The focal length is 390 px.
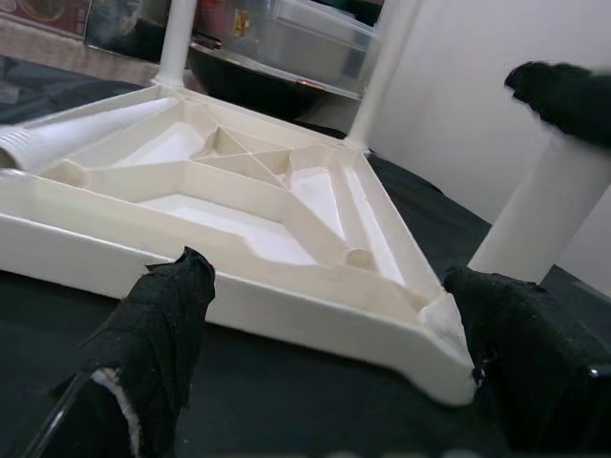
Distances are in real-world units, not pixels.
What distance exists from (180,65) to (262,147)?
185mm

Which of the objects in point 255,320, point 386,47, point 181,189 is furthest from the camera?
point 386,47

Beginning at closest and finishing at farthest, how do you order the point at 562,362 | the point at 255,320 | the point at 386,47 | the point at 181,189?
the point at 562,362 < the point at 255,320 < the point at 181,189 < the point at 386,47

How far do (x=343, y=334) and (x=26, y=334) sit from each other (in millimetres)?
130

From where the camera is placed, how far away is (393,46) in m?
0.553

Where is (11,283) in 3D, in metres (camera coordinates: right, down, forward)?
(-0.128, 0.024, 0.166)

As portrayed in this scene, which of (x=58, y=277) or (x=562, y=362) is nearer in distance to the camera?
(x=562, y=362)

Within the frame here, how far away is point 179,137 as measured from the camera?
1.335 ft

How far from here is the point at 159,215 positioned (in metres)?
0.180

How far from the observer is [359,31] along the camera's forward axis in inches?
27.85

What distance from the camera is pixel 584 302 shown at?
1.347 feet

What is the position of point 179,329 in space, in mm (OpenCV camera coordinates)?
(-25, 20, 76)

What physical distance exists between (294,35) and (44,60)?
47.2cm

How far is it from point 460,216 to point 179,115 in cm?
40.7

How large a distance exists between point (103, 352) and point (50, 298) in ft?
0.433

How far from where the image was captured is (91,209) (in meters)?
0.179

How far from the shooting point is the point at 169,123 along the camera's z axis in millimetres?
422

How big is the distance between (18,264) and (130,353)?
0.137m

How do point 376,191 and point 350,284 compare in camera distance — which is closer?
point 350,284

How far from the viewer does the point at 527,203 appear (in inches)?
7.22

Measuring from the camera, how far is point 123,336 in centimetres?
6.3

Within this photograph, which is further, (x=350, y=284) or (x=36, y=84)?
(x=36, y=84)

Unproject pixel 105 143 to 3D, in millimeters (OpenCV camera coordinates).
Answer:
(-145, -61, 276)
